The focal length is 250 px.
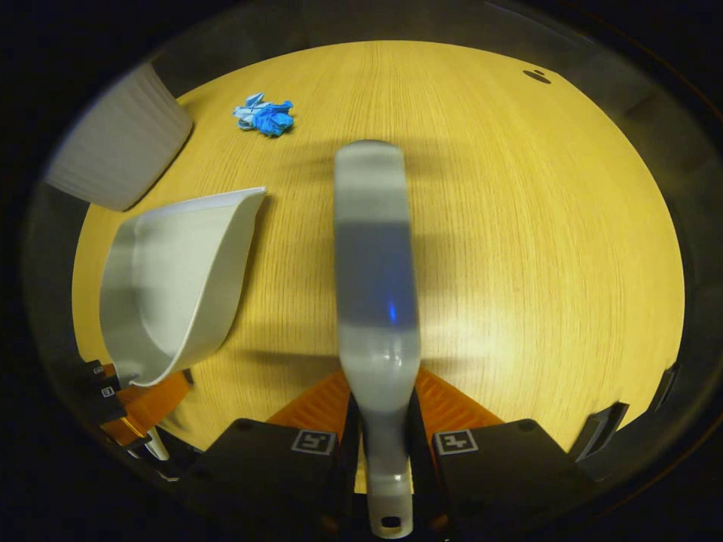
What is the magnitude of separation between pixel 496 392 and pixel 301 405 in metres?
0.132

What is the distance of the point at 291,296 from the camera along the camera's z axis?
6.30 inches

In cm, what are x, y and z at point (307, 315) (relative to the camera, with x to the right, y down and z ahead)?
(-3.6, 3.4, 15.7)

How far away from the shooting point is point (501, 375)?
0.132 m

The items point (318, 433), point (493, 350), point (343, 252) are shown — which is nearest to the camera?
point (318, 433)

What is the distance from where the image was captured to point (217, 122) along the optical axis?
20.5cm

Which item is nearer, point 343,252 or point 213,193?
point 343,252

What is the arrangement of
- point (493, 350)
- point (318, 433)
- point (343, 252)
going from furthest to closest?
point (493, 350) > point (343, 252) > point (318, 433)

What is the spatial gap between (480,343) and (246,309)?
6.57 inches

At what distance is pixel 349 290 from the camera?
0.299ft

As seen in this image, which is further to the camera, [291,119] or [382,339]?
[291,119]

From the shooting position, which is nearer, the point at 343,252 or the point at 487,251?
the point at 343,252

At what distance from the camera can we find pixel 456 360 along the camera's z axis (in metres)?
0.139

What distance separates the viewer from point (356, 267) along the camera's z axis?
92 millimetres

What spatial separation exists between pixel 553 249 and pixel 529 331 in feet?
0.244

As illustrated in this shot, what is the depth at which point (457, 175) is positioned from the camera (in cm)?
16.1

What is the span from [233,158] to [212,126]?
0.104 meters

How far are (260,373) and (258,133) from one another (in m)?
0.248

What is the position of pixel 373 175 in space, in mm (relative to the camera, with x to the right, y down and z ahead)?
(5, -47, 97)

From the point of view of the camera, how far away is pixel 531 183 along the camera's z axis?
0.497 ft

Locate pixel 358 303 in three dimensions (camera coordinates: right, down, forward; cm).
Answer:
(-0.1, 1.4, 8.9)

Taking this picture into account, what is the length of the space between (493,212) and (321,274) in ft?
0.437

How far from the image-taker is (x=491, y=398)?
0.426 ft
